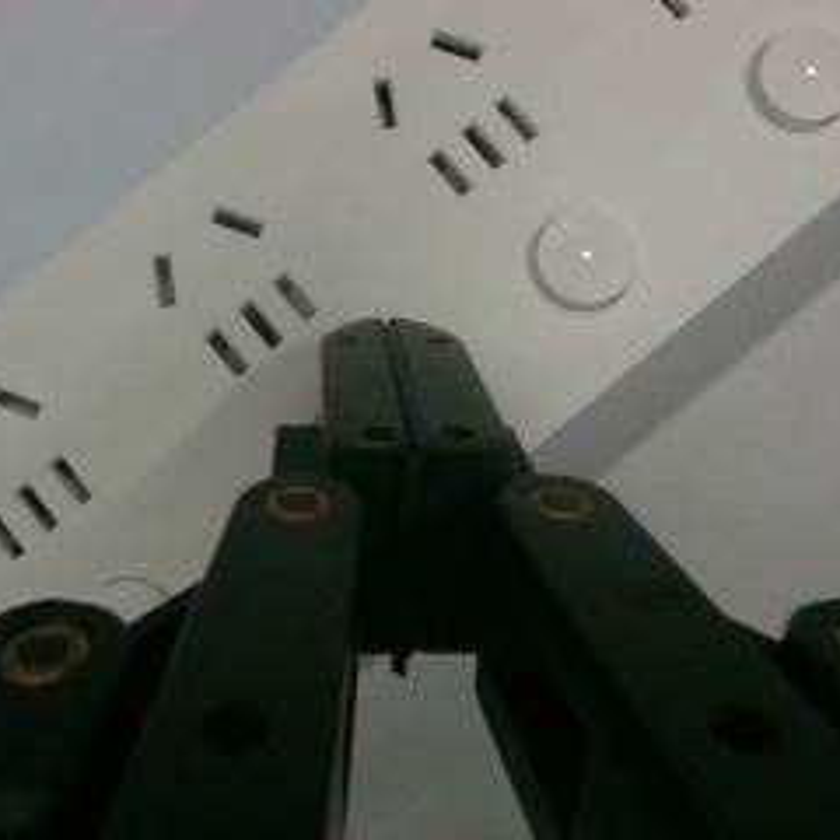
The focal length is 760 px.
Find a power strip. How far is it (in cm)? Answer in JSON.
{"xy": [516, 169], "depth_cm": 11.1}
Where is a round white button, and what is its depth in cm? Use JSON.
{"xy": [806, 68], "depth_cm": 10.9}
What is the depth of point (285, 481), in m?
0.079
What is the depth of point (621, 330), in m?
0.109
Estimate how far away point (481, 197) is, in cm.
11.1
